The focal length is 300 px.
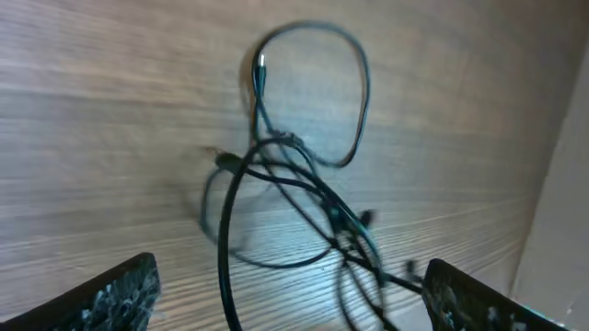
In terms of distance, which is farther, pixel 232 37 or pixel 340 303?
pixel 340 303

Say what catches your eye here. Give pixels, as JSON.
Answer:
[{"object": "cables", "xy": [299, 179]}]

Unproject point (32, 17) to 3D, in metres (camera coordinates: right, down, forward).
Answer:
(-0.125, -0.071, 0.141)

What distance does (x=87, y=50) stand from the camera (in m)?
0.15

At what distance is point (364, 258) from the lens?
0.34 meters

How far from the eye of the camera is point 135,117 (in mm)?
176

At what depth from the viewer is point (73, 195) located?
167 millimetres

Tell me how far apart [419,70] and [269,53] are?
0.607ft

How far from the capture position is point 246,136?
22.0 cm

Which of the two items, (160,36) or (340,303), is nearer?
(160,36)

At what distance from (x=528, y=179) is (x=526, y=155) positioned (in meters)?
0.07

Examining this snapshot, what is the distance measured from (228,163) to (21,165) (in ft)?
0.37

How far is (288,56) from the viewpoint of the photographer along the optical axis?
8.84 inches

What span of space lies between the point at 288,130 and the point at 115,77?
0.12 meters

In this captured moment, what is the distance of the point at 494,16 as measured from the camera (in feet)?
1.26

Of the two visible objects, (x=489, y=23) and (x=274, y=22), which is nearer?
(x=274, y=22)

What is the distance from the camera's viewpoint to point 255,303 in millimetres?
264

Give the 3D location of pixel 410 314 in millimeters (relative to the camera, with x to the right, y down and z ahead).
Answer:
(175, 226, 449)
